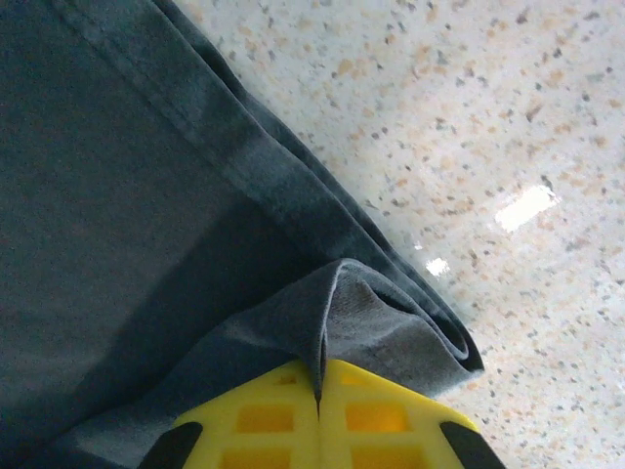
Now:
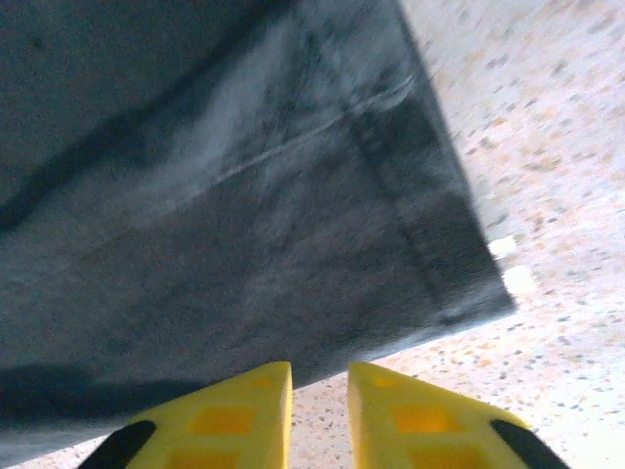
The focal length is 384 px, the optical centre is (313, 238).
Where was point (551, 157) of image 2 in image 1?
[463, 202]
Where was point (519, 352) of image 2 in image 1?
[499, 371]
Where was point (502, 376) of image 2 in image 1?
[492, 394]
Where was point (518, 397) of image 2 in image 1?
[514, 409]
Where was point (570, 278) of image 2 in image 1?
[525, 299]
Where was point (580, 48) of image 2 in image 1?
[452, 104]
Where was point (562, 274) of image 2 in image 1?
[514, 296]
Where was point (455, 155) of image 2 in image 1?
[372, 222]
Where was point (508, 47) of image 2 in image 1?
[384, 121]
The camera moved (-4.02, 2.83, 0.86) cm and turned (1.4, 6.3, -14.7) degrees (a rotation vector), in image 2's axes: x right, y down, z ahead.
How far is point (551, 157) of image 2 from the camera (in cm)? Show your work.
Match in image 1: (463, 202)
Lens distortion: small
Without the rotation = (463, 202) rotated by (-1.4, -6.3, 14.7) degrees = (419, 245)
Parallax in x = 419 − 551 = -132 px
Pixels from centre = 419 − 313 = 106 px
Depth = (focal length × move right − pixels from centre × move ahead) / parallax = (384 × (-4.02) − 106 × 0.86) / (-132) = (-1543.68 − 91.16) / (-132) = -1634.84 / (-132) = 12.4 cm
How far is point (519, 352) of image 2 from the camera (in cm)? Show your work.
Match in image 1: (499, 371)
Lens distortion: small
Without the rotation = (499, 371) rotated by (-1.4, -6.3, 14.7) degrees = (412, 412)
Parallax in x = 412 − 519 = -107 px
Pixels from centre = 412 − 313 = 99 px
Depth = (focal length × move right − pixels from centre × move ahead) / parallax = (384 × (-4.02) − 99 × 0.86) / (-107) = (-1543.68 − 85.14) / (-107) = -1628.82 / (-107) = 15.2 cm
